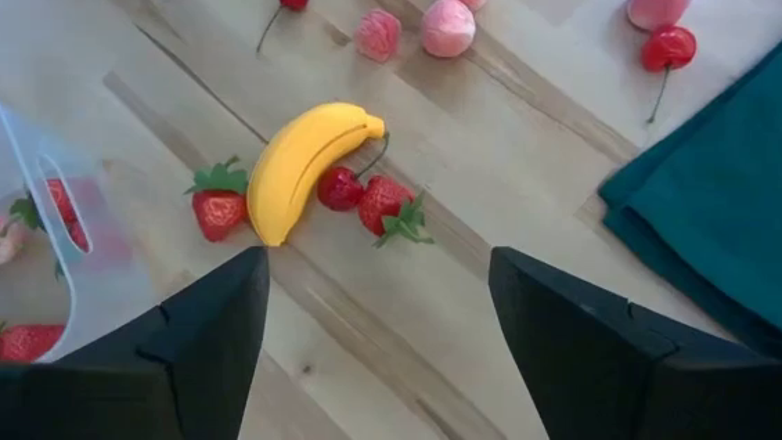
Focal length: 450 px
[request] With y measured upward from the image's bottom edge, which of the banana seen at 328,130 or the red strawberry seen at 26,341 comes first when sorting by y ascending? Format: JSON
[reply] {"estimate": "the red strawberry"}
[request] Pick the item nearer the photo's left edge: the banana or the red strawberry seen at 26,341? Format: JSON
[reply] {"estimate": "the red strawberry"}
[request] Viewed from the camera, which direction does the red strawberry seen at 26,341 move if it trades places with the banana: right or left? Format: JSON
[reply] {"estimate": "right"}
